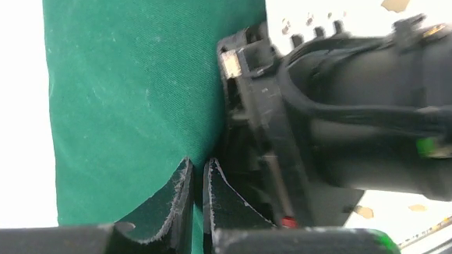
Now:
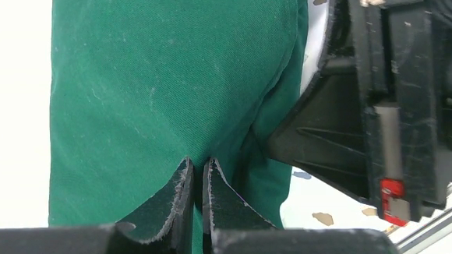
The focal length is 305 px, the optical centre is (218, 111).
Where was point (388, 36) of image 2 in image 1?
moved
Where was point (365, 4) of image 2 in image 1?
moved
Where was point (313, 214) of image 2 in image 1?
hidden
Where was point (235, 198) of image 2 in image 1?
on the gripper
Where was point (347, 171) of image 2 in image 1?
moved
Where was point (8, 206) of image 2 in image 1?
[34, 181]
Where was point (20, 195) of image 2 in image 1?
[45, 172]
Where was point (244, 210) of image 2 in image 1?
on the gripper
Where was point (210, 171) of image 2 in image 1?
on the gripper
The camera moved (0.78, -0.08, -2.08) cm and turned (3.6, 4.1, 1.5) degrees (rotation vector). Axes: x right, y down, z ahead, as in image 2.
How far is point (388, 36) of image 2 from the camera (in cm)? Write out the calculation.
In image 1: it moved, so can't triangulate
Depth by eye ≈ 9.9 cm
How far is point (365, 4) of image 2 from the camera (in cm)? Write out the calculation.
In image 1: it moved, so can't triangulate
Depth by eye ≈ 9.8 cm
